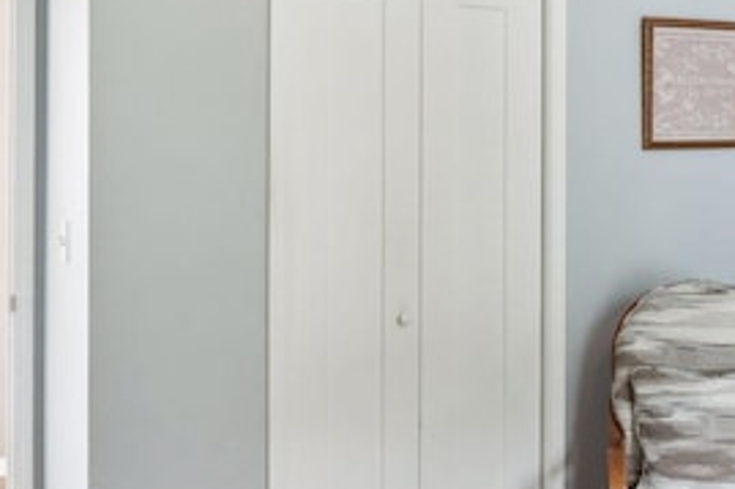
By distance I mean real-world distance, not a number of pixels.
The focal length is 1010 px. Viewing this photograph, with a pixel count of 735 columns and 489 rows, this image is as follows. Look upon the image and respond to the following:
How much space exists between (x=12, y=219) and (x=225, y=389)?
987 millimetres

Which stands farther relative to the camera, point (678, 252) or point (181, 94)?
point (678, 252)

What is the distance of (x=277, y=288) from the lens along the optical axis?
2871mm

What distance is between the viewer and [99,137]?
264cm

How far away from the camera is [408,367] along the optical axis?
3.16 meters

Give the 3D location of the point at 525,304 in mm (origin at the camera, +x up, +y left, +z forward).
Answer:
(-196, -524, 3313)

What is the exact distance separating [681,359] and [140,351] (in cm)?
164

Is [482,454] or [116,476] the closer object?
[116,476]

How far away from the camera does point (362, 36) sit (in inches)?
119

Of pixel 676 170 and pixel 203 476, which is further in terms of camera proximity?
pixel 676 170

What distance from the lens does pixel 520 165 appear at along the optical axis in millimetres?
3277

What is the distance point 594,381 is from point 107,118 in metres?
1.82

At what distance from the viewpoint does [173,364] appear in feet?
9.08

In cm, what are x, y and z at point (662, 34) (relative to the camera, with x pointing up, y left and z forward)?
(74, -103, 344)

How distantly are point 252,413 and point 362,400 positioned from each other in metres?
0.38

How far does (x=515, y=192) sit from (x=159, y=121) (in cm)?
119

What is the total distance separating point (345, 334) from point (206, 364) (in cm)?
45

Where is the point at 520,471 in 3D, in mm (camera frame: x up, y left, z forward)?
(-745, -508, 3345)

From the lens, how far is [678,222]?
354cm

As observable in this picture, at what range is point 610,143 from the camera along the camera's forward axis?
340cm

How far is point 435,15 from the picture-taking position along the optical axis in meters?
3.11
